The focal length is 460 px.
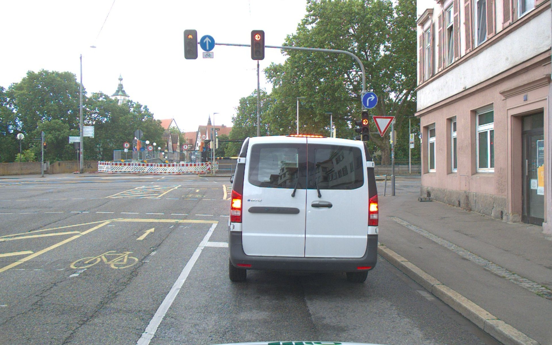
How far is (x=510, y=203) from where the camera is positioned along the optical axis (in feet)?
37.9

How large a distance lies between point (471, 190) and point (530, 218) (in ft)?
10.1

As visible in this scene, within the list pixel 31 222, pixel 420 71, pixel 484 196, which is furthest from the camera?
pixel 420 71

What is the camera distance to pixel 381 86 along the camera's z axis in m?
43.2

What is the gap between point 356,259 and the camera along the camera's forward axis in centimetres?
541

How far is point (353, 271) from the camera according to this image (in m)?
5.56

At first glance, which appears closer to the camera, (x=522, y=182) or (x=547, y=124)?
(x=547, y=124)

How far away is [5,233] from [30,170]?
130 ft

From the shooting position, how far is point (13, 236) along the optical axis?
9261 mm

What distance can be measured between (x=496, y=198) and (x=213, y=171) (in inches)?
1459

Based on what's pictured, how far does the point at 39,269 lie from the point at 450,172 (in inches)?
528

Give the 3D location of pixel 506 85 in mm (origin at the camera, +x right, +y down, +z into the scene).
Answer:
(5728, -2039, 11768)

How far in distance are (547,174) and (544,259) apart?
10.3ft

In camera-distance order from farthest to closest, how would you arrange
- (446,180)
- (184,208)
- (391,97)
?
1. (391,97)
2. (446,180)
3. (184,208)

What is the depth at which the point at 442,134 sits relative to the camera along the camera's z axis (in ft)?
55.0

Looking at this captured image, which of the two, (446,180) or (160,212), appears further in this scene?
(446,180)

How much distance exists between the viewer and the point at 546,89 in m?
9.96

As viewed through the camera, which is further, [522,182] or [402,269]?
[522,182]

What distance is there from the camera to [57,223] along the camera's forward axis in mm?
11132

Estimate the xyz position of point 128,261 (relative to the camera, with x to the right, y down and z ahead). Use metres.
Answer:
(-2.37, 1.37, 7.24)

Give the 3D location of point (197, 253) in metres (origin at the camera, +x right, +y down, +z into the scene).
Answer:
(-1.42, 1.37, 7.96)

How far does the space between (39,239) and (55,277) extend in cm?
335

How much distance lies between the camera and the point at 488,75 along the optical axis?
1288 cm
